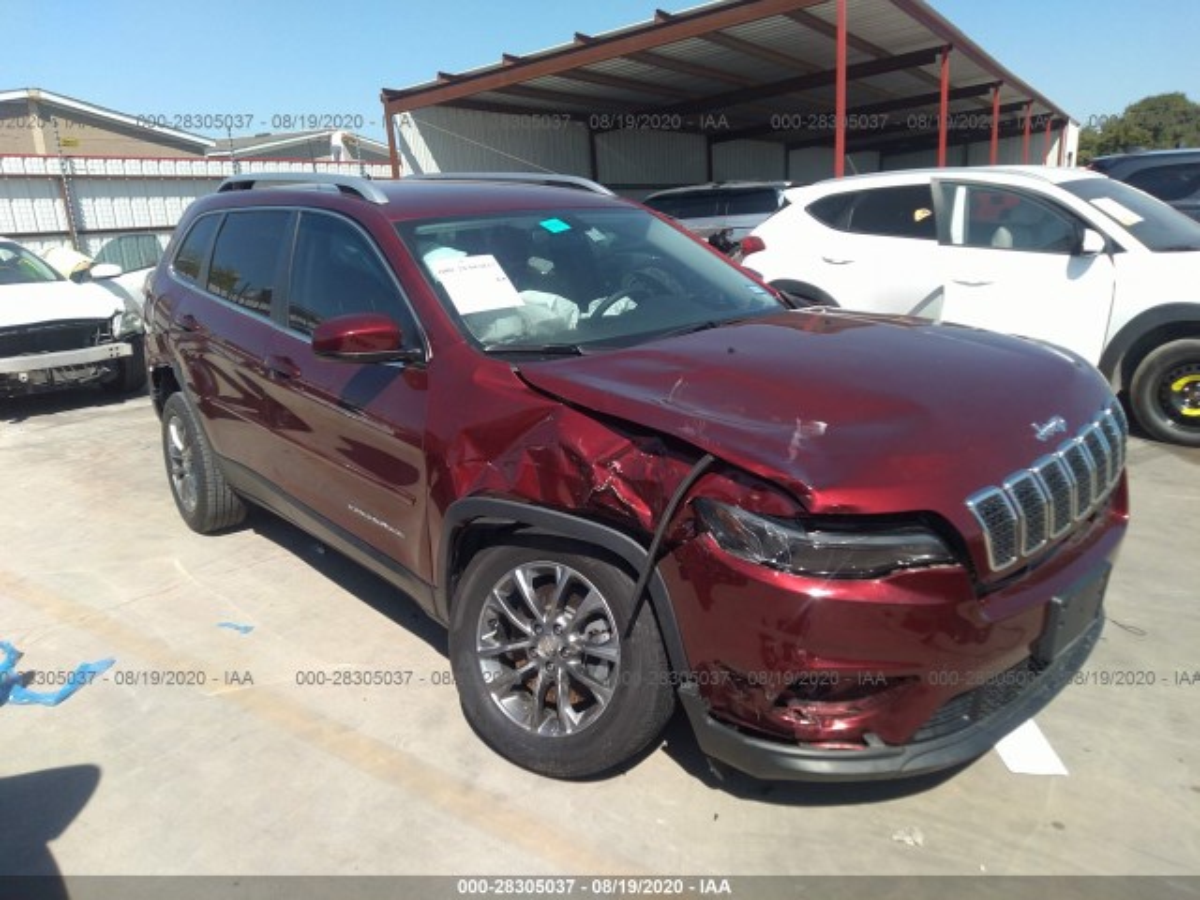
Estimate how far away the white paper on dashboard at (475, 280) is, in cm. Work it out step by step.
Edge pixels: (427, 261), (523, 304)
Real size ≈ 36.8 cm
Size in pixels = √((523 − 427)² + (304 − 261)²) = 105 px
Focal length ≈ 890 px
Depth = focal length × real size / size in pixels = 890 × 36.8 / 105 = 311.9 cm
